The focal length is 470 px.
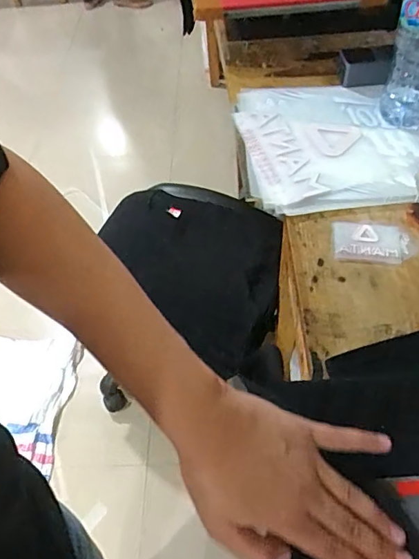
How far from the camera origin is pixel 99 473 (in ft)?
4.19

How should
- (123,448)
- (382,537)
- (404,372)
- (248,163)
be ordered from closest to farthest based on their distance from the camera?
(382,537)
(404,372)
(248,163)
(123,448)

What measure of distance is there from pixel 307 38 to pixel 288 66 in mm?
65

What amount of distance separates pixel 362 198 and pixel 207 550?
91.8 centimetres

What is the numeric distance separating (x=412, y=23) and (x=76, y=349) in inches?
47.91

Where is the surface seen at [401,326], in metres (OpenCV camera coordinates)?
(0.233, 0.056, 0.572)

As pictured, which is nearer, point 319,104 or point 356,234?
point 356,234

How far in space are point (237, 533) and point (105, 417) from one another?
1111 millimetres

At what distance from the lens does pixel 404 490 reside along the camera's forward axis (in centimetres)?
35.1

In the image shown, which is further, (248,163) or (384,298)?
(248,163)

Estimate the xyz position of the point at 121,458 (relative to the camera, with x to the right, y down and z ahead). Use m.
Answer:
(-0.234, 0.473, 1.302)

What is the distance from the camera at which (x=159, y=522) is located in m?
1.21

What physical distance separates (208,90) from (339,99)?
168.0 cm

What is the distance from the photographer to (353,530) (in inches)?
12.85

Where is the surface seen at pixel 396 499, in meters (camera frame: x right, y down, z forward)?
(0.136, 0.158, 0.350)

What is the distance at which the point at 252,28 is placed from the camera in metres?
0.95

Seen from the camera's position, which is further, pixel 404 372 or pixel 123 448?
pixel 123 448

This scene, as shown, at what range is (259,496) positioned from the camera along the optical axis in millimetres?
312

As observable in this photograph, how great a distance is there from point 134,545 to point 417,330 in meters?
0.94

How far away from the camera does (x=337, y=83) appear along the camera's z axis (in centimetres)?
83.7

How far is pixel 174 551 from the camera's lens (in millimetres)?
1165

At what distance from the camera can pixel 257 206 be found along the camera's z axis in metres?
1.15

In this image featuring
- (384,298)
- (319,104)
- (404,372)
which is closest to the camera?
(404,372)
